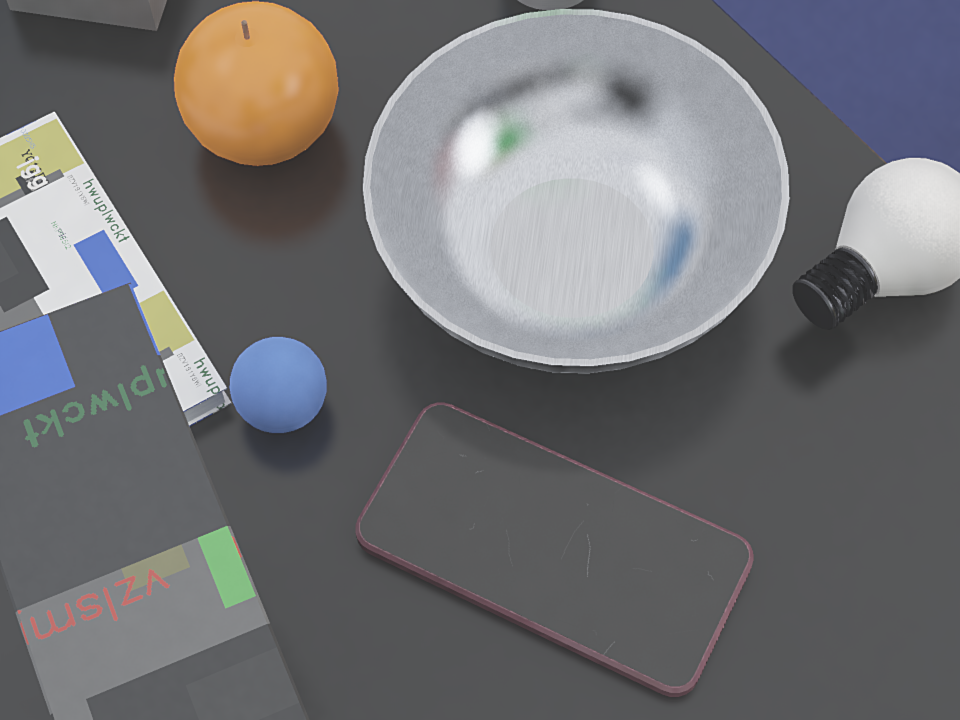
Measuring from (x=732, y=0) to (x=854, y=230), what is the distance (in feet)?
4.003

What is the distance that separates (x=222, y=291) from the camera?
0.811 m

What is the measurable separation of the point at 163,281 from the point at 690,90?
0.805 ft

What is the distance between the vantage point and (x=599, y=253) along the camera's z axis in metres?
0.813

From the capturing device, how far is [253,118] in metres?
0.793

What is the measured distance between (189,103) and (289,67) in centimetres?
4.7

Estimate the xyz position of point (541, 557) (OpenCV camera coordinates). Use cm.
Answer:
(2.5, 7.9, 74.2)

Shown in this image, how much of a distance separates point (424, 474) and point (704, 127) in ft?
0.650

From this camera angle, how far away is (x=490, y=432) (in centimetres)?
76.8

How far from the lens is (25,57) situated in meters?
0.873

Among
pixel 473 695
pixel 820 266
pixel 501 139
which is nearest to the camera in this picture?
pixel 473 695

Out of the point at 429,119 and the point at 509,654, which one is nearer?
the point at 509,654

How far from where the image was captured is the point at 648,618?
2.392 feet

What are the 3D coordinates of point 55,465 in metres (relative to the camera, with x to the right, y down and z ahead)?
(-0.124, 0.031, 0.541)

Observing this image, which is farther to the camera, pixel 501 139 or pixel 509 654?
pixel 501 139

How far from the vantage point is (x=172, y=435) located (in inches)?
21.46

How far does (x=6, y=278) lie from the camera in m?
0.799

